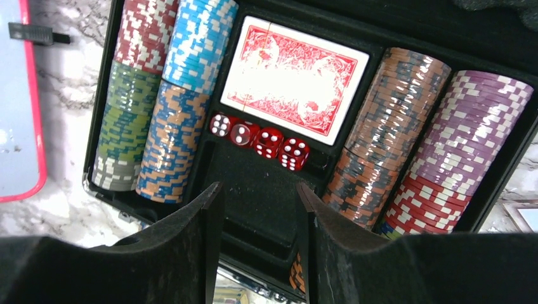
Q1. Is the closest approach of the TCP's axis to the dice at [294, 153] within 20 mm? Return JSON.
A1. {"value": false}

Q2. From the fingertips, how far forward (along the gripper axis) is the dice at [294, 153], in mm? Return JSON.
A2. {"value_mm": 48}

